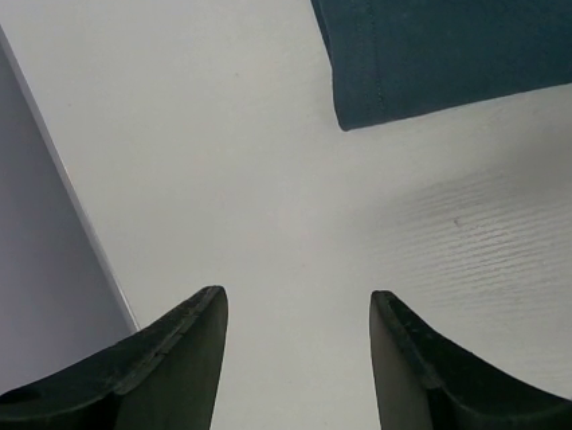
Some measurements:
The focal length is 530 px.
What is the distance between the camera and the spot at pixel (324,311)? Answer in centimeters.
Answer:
Around 28.2 cm
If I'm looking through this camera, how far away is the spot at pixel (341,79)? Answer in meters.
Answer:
Around 0.232 m
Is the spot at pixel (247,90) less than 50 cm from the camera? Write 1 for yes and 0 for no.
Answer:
1
